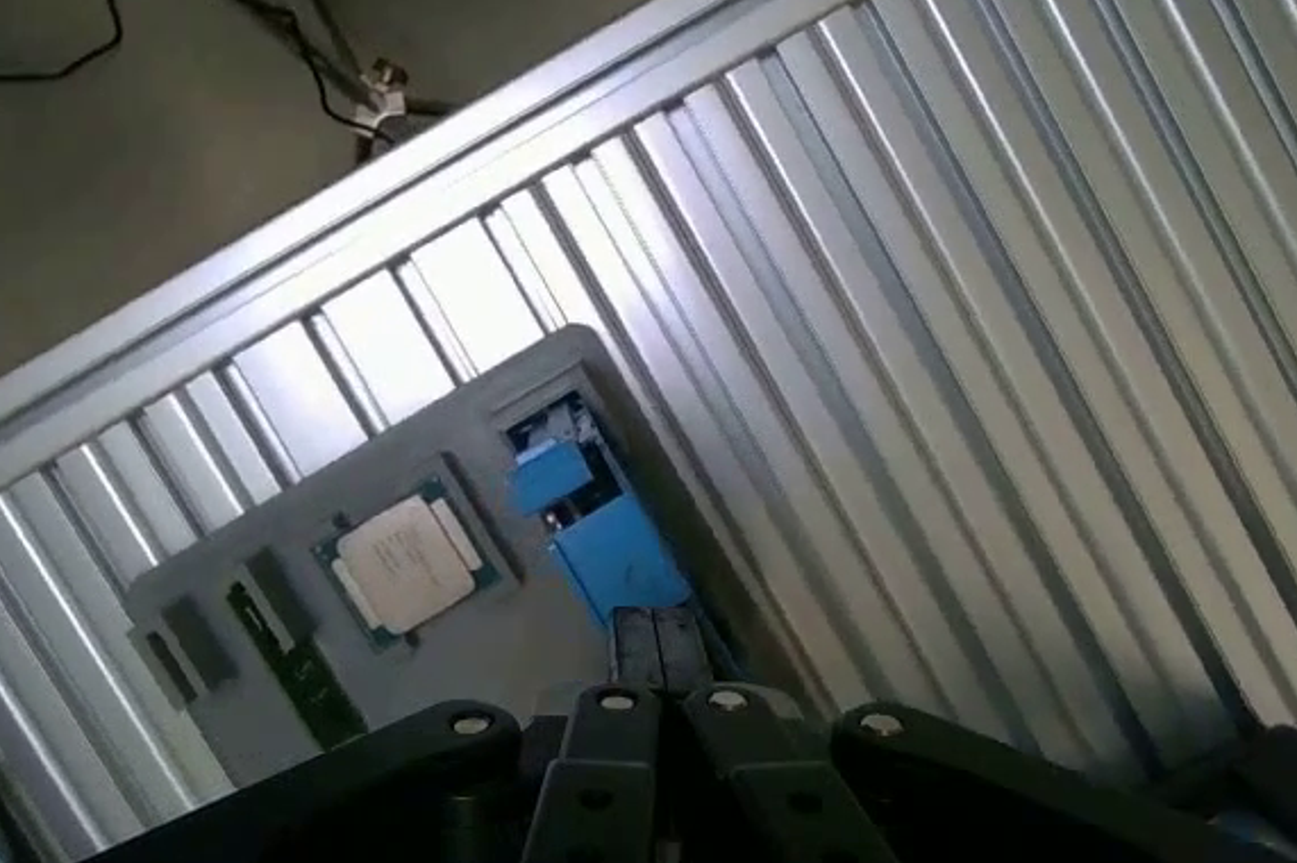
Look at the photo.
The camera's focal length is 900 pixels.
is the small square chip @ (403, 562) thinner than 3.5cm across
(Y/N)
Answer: N
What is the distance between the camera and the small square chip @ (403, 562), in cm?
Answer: The depth is 33cm.
